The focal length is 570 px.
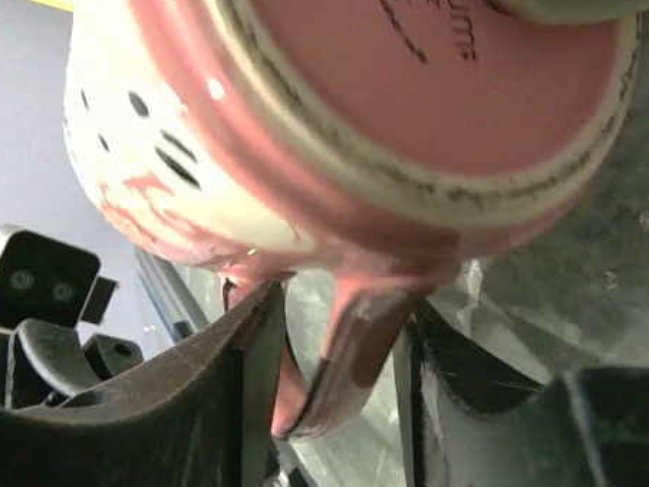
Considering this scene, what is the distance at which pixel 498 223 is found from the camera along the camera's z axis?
76mm

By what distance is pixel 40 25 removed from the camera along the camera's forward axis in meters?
0.54

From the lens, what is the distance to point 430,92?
7.3 cm

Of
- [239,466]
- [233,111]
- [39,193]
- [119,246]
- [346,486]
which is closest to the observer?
[233,111]

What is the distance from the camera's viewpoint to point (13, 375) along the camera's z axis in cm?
20.3

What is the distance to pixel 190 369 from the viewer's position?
8.7 centimetres

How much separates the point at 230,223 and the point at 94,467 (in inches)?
1.73

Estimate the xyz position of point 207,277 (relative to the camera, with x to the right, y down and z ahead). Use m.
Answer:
(-0.083, 0.024, 0.408)

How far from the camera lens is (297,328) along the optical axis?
27.5 centimetres

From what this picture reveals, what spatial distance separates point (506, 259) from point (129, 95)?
0.10 m

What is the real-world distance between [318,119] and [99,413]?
41 mm

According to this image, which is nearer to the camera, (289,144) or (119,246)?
(289,144)

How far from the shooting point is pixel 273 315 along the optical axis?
128mm

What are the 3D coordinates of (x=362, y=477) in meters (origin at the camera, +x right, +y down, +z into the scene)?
(0.017, 0.101, 0.247)

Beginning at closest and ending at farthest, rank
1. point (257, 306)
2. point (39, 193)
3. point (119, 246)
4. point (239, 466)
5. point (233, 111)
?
point (233, 111) → point (239, 466) → point (257, 306) → point (39, 193) → point (119, 246)

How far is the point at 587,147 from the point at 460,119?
0.072ft

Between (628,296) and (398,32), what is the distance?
75 millimetres

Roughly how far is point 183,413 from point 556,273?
0.292ft

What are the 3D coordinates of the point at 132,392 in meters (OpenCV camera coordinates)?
(-0.025, 0.020, 0.077)

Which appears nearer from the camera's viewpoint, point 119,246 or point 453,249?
point 453,249

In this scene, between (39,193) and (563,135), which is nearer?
(563,135)

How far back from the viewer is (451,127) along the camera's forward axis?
0.07 m

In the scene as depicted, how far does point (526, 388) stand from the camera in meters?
0.07
